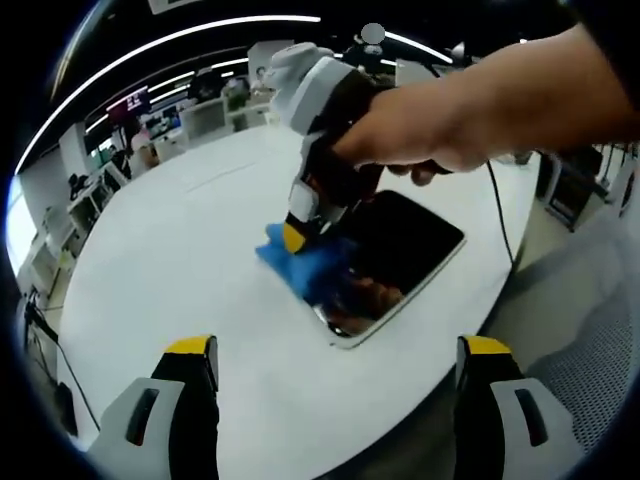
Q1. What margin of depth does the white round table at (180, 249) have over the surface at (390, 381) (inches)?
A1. 5.2 inches

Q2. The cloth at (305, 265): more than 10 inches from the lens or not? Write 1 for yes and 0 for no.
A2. 0

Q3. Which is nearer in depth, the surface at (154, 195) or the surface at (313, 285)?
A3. the surface at (313, 285)

